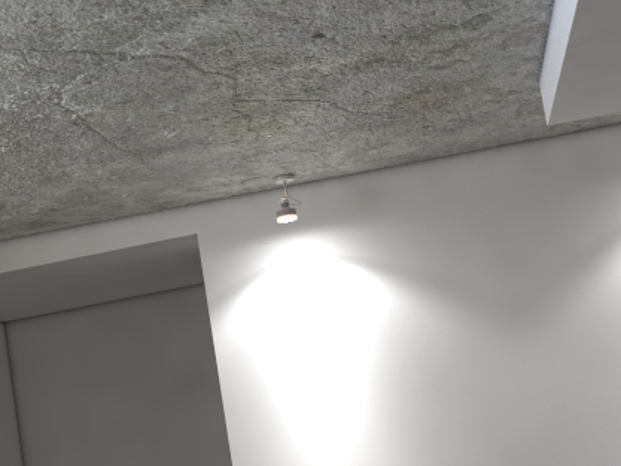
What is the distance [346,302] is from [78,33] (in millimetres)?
2200

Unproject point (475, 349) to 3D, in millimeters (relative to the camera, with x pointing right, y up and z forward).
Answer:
(605, -427, 4858)

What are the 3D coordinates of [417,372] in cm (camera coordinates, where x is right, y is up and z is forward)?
(39, -52, 487)

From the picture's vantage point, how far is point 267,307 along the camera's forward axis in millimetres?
4973

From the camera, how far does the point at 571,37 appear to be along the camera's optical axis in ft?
10.4

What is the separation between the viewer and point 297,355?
4.94 m

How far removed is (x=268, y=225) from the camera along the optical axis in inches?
198

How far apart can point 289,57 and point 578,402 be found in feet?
6.60

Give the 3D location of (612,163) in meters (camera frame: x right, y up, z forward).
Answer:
(1.10, 0.25, 4.90)

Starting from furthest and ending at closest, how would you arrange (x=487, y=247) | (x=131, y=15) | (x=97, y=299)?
1. (x=97, y=299)
2. (x=487, y=247)
3. (x=131, y=15)

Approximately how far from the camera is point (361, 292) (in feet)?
16.2

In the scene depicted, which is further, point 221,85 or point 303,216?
point 303,216

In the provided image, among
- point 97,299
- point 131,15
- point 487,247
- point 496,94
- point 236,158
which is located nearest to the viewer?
point 131,15

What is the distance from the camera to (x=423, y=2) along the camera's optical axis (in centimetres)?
317

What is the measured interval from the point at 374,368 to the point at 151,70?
6.30 feet

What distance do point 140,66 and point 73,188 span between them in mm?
1268

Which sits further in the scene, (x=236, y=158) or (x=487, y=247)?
(x=487, y=247)

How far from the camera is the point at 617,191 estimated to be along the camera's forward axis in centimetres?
488

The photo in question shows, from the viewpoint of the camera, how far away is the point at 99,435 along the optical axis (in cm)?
637

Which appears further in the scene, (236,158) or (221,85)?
(236,158)

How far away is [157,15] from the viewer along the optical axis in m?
2.94

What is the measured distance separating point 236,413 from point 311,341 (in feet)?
1.29

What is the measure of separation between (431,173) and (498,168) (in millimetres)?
245
